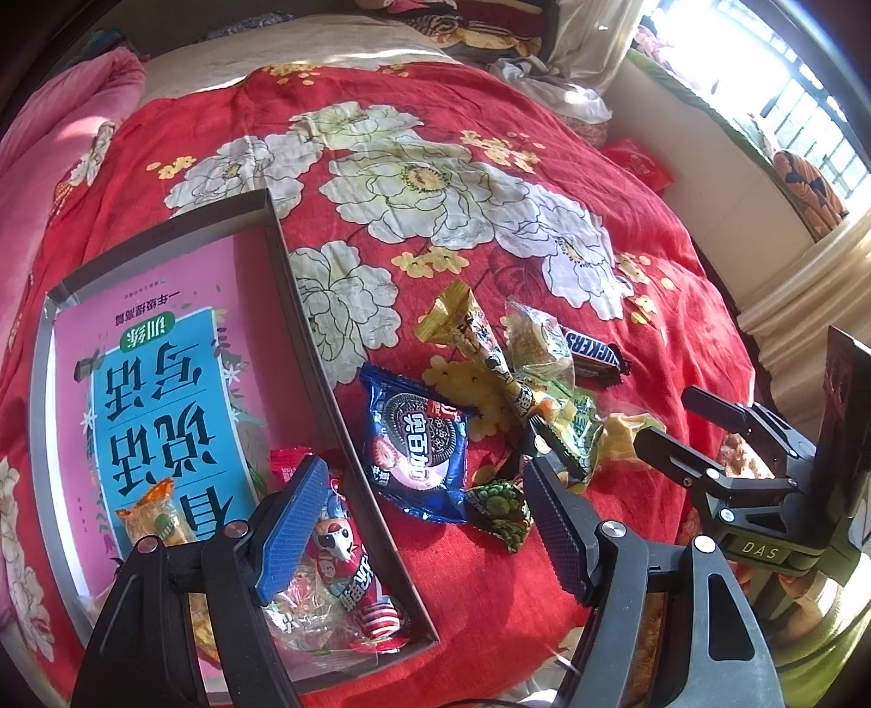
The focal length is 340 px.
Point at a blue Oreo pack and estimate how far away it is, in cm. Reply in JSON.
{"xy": [415, 433], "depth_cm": 16.7}
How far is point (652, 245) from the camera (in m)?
0.309
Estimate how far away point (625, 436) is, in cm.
18.6
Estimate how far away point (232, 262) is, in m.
0.201
